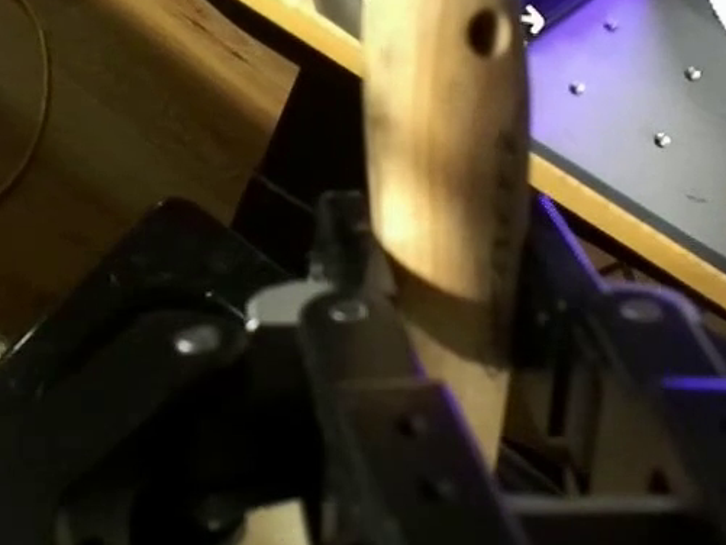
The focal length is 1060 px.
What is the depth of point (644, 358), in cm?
11.7
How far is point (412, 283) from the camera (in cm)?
15.1
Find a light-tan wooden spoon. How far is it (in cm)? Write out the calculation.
Pixel: (445, 70)
Endpoints: (365, 170), (527, 160)
Apparent size = sqrt((527 - 365)**2 + (170 - 160)**2) = 162 px
Real size ~ 2.2 cm
Distance = focal length * real size / apparent size = 1060 * 2.2 / 162 = 14.4 cm
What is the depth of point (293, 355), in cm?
12.8
